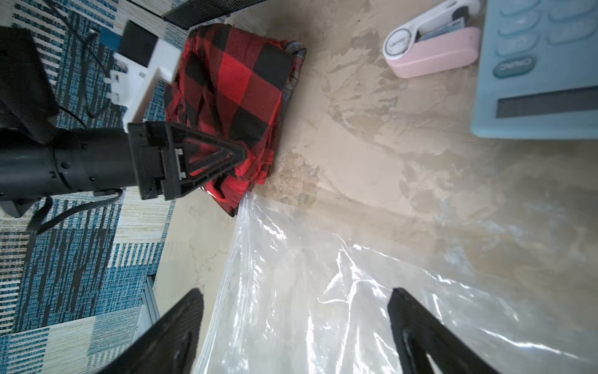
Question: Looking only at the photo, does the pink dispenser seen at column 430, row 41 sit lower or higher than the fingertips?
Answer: higher

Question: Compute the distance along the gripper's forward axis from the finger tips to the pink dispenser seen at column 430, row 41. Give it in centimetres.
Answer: 13.3 centimeters

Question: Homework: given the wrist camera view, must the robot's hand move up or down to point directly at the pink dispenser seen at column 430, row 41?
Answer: up

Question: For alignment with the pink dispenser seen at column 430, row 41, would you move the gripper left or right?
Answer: right

